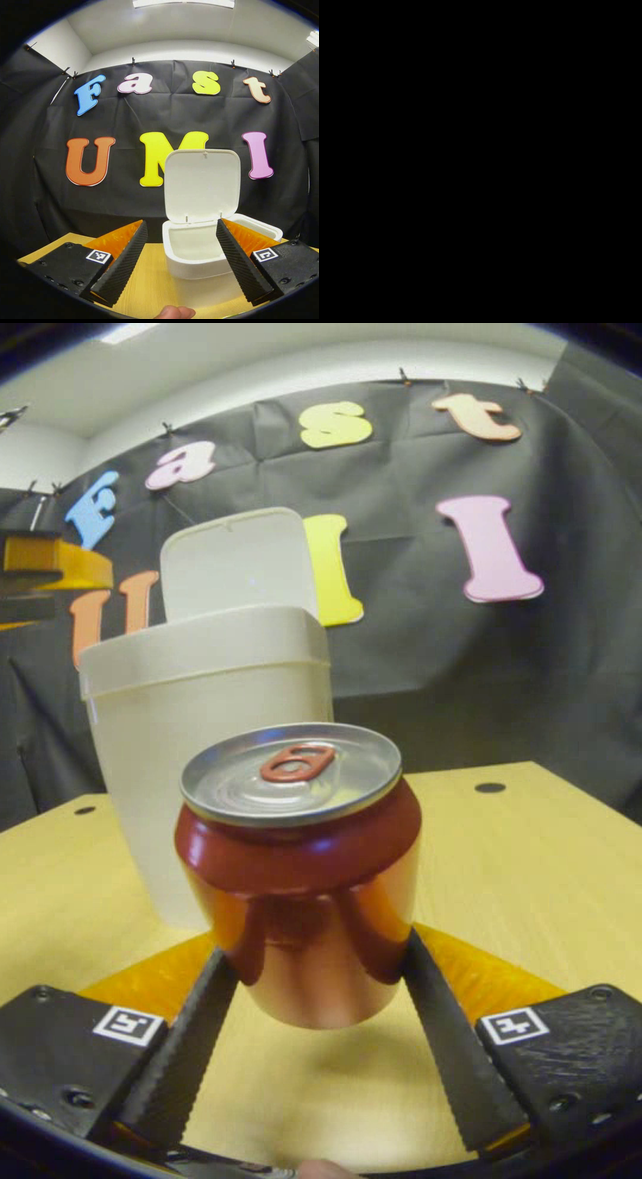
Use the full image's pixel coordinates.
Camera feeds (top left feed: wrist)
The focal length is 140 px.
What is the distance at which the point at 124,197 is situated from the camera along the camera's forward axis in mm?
604

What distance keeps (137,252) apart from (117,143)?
616mm

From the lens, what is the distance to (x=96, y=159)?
64.8 centimetres

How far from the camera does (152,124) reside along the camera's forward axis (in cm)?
68.2

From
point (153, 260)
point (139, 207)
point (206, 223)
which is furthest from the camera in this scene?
point (139, 207)

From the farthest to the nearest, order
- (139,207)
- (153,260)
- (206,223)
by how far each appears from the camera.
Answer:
1. (139,207)
2. (153,260)
3. (206,223)

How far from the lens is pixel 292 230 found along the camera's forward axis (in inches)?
17.22

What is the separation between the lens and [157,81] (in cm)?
72.6

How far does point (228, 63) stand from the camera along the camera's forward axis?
0.747 meters

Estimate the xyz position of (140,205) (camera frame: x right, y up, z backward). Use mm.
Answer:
(-89, -228, -595)

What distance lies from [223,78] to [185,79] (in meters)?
0.267

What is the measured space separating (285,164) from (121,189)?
0.886m

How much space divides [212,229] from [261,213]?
52.7cm

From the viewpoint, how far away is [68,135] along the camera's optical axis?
26.39 inches

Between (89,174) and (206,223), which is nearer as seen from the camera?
(206,223)

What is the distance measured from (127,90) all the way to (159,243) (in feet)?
3.075

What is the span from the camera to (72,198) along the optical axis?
59.8 centimetres

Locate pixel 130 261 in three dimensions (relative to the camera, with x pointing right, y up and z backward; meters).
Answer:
(-0.028, -0.090, -0.082)

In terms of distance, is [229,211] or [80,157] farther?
[80,157]

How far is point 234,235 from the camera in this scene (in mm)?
94

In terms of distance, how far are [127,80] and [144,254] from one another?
1.038 m

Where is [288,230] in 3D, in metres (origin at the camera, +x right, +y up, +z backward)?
(0.717, -0.476, -0.450)

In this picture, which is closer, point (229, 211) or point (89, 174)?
point (229, 211)
